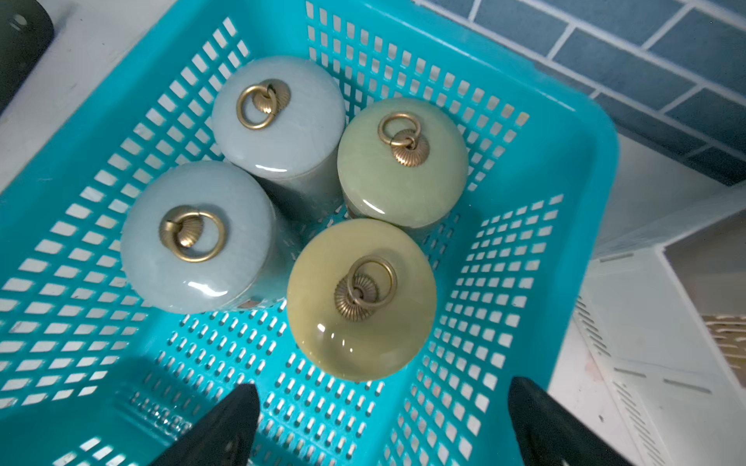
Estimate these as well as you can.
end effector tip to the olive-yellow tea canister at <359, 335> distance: 35 mm.
